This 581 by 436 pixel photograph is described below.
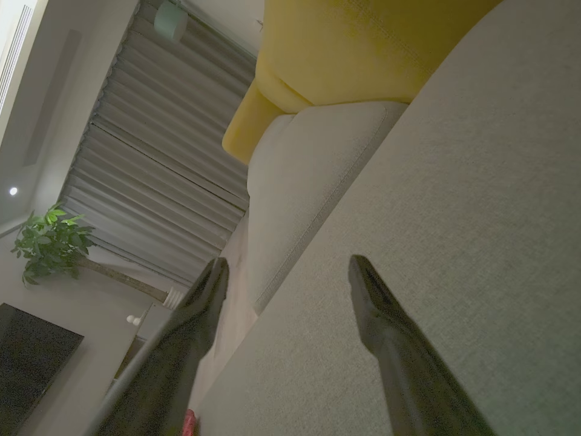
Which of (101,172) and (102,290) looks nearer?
(102,290)

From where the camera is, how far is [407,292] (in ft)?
0.706

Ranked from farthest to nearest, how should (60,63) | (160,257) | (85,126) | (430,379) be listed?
1. (160,257)
2. (85,126)
3. (60,63)
4. (430,379)

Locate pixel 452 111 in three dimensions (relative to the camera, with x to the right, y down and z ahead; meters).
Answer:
(0.158, -0.104, 0.300)

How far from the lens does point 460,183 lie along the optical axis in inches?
9.14

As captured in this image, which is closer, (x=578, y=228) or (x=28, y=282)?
(x=578, y=228)

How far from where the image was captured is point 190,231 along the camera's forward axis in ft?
12.551

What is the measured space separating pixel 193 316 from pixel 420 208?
8.89 inches

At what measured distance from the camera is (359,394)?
201 mm

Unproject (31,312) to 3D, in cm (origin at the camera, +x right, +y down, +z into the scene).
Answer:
(-230.2, 83.0, 247.9)

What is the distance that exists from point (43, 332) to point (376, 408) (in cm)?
312.0

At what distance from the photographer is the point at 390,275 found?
240 millimetres

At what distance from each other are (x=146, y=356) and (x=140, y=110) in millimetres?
3892

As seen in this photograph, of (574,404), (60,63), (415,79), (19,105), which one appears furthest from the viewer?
(60,63)

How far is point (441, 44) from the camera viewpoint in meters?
0.490

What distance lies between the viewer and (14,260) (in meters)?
2.845

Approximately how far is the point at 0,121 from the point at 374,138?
10.842ft

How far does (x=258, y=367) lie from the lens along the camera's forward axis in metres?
0.352

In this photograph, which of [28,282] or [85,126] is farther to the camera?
[85,126]

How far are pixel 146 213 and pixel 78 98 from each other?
4.636 ft

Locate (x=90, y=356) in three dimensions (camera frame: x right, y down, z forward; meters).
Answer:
(-1.755, 1.210, 2.455)

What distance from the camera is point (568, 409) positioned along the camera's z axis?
0.375ft

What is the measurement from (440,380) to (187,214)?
12.909 ft
